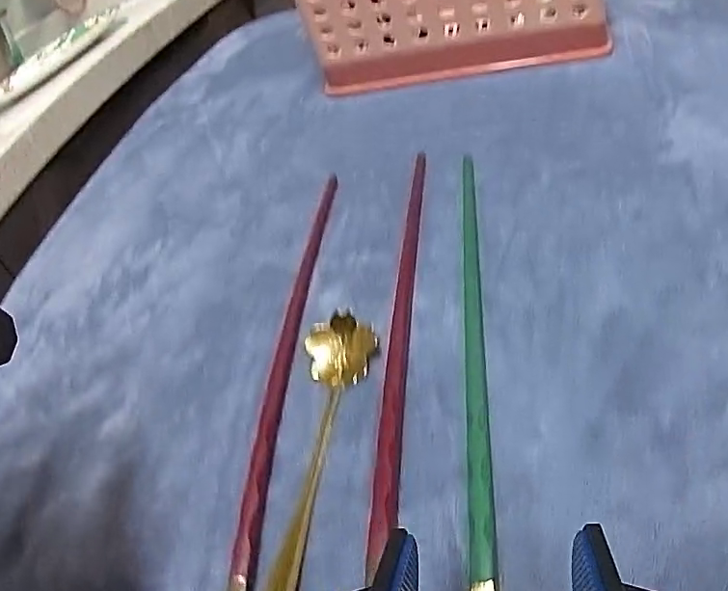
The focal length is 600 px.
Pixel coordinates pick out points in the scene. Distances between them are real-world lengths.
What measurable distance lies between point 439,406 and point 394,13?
246 mm

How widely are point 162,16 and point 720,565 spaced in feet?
2.30

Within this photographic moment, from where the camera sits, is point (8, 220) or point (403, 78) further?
point (8, 220)

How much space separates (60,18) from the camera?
2.719 feet

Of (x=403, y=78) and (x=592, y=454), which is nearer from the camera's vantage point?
(x=592, y=454)

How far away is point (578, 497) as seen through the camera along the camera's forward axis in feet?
0.52

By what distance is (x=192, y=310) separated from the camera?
279 mm

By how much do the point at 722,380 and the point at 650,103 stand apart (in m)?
0.18

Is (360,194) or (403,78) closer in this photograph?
(360,194)

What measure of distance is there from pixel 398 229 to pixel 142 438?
14.2 centimetres

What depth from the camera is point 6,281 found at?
0.46m

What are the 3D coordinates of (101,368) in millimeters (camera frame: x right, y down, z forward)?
(-133, 31, 280)

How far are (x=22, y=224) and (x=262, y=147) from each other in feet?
0.87

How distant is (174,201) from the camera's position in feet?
1.19

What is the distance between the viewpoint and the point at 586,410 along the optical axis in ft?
0.58

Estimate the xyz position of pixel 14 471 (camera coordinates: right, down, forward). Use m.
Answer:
(-0.184, 0.078, 0.260)

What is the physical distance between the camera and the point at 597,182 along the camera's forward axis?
246 millimetres

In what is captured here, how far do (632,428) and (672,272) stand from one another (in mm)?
69

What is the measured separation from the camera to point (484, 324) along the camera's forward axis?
212 millimetres

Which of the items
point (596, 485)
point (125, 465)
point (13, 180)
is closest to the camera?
point (596, 485)

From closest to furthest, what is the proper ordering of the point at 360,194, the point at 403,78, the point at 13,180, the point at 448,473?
the point at 448,473 → the point at 360,194 → the point at 403,78 → the point at 13,180

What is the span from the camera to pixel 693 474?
148mm

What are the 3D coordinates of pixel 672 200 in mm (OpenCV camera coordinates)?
(126, -44, 225)
